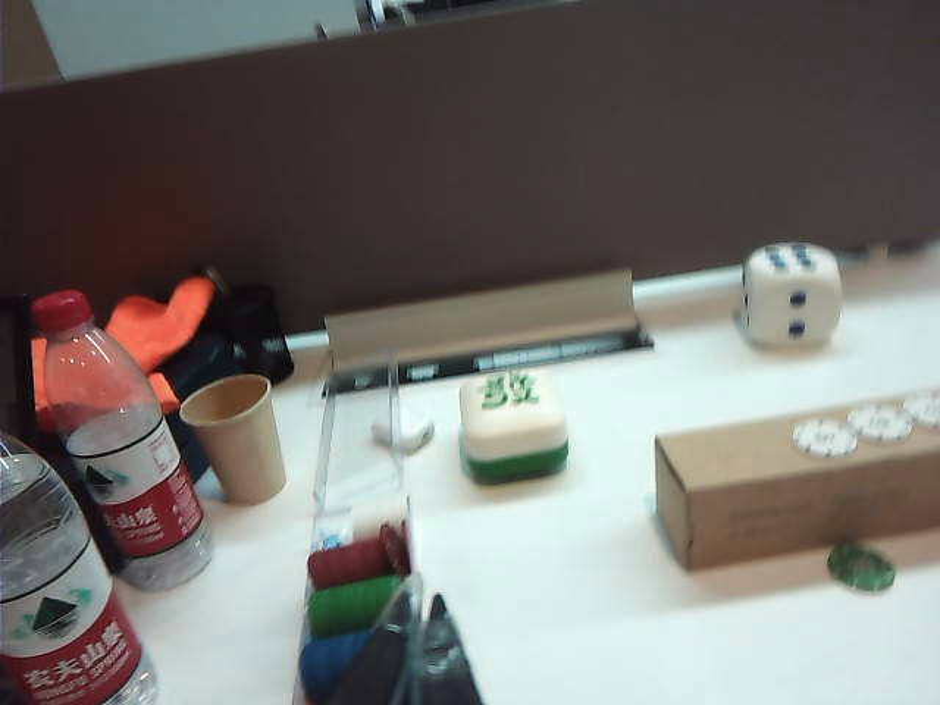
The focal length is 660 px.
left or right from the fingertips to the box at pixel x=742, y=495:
right
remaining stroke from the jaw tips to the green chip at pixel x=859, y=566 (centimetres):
25.0
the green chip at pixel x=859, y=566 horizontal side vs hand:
right
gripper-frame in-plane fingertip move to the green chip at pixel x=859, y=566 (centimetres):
right: 25.0 and down: 25.0
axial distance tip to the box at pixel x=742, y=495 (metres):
0.265
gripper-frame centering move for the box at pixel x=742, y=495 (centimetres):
right: 17.2 and down: 20.5
